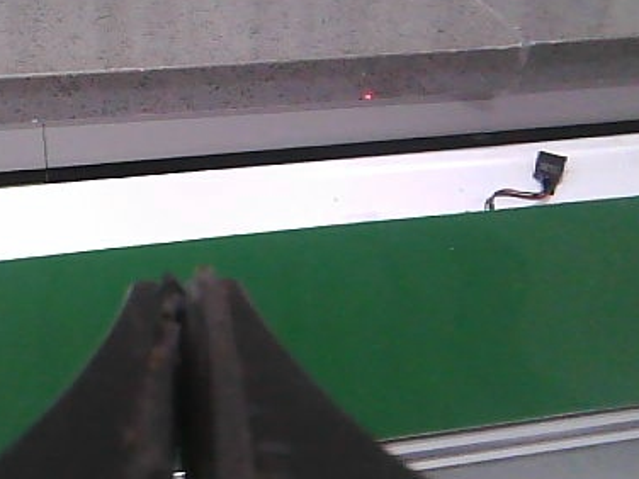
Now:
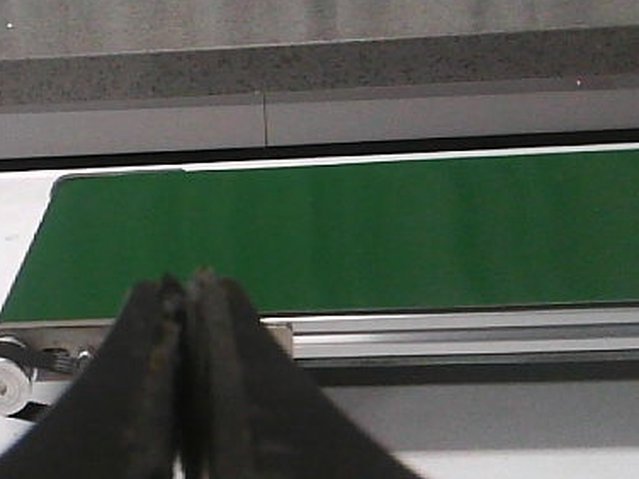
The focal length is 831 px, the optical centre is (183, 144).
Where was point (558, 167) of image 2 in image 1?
[321, 246]
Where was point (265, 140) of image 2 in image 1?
[46, 161]
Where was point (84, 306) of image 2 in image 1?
out of view
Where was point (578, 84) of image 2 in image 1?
[345, 106]
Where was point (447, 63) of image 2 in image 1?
[225, 90]
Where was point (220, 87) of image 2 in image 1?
out of view
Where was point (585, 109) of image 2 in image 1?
[350, 127]
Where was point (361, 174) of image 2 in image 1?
[136, 260]
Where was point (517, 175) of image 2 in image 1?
[284, 260]
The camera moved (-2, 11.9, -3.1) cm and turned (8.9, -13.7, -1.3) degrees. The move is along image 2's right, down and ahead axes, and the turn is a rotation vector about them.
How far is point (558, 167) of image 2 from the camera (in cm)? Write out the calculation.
Match in image 1: (321, 246)
Lens distortion: small
Corrected for the turn = (321, 246) rotated by (-8.9, 13.7, 1.3) degrees = (543, 400)
Parallax in y = 400 - 167 = 233 px
Pixels from centre = 400 - 144 = 256 px
Depth = (focal length · move down - pixels from centre · move ahead) / parallax = (831 · 11.9 - 256 · (-3.1)) / 233 = (9888.9 - (-793.6)) / 233 = 10682.5 / 233 = 45.8 cm
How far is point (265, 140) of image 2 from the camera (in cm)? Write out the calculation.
Match in image 1: (46, 161)
Lens distortion: small
Corrected for the turn = (46, 161) rotated by (-8.9, 13.7, 1.3) degrees = (244, 290)
Parallax in y = 290 - 140 = 150 px
Pixels from centre = 290 - 144 = 146 px
Depth = (focal length · move down - pixels from centre · move ahead) / parallax = (831 · 11.9 - 146 · (-3.1)) / 150 = (9888.9 - (-452.6)) / 150 = 10341.5 / 150 = 68.9 cm
